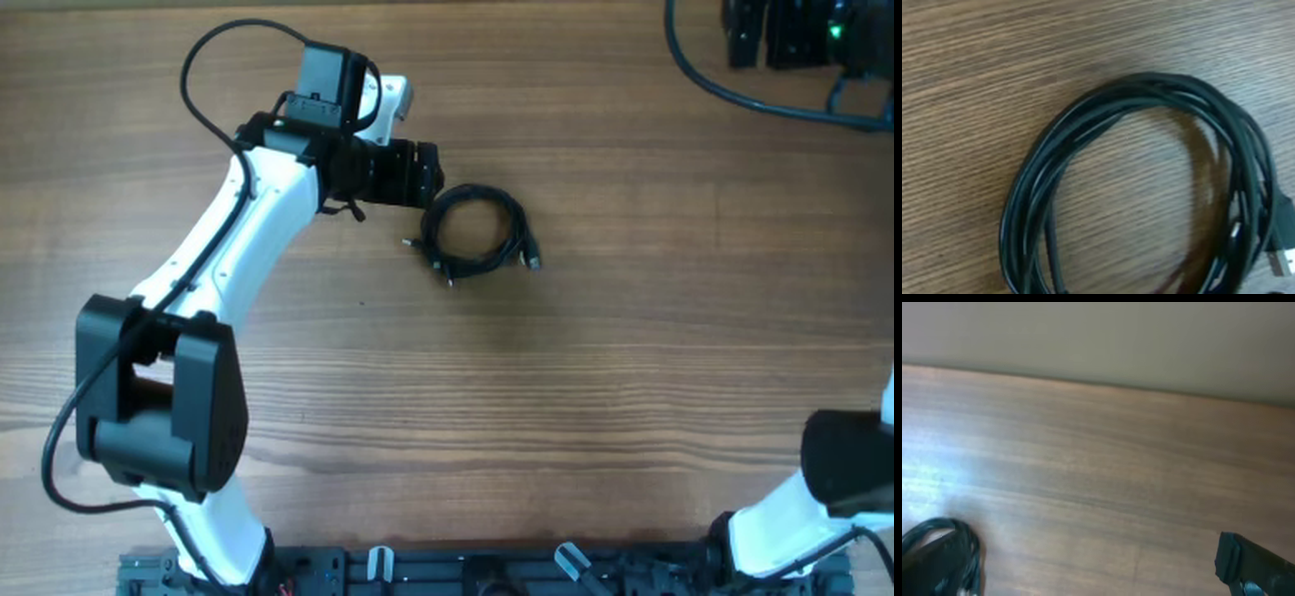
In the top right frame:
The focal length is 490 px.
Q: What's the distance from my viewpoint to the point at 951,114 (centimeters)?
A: About 19.1 centimeters.
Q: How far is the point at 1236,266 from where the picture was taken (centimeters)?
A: About 23.0 centimeters.
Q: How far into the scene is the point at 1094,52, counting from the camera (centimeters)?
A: About 21.6 centimeters.
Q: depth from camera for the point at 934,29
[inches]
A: About 7.4 inches.
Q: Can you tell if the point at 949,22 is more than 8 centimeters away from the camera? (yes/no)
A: Yes.
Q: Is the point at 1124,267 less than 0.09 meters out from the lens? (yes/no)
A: No.
